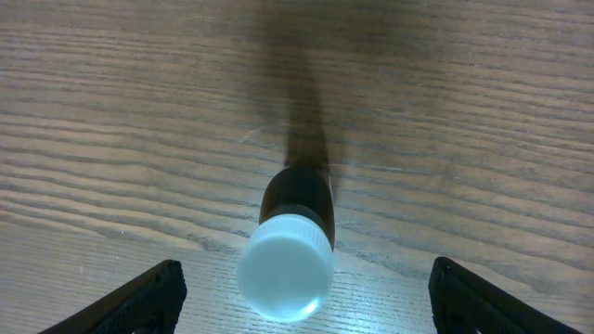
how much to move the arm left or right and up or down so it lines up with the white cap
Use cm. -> Move the gripper 0.3cm to the left and 0.8cm up.
